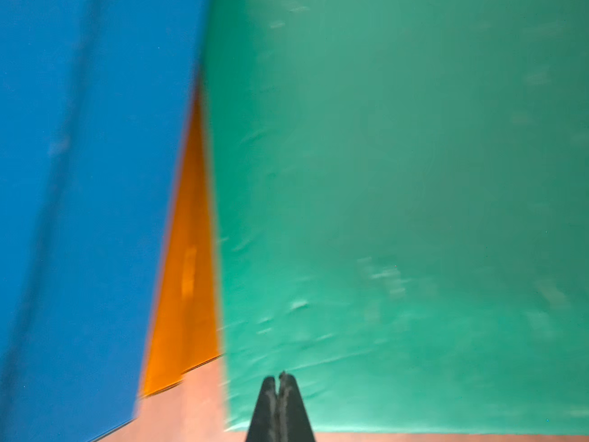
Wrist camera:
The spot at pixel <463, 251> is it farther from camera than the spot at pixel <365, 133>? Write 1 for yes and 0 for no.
0
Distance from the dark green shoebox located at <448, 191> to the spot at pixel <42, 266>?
about 188 mm
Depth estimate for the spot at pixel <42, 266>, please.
about 115 mm
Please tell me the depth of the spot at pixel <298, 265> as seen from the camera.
about 178 mm
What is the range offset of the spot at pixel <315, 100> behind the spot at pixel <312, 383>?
about 29 mm
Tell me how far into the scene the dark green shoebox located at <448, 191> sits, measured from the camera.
about 164 mm
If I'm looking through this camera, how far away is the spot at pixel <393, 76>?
about 183 mm
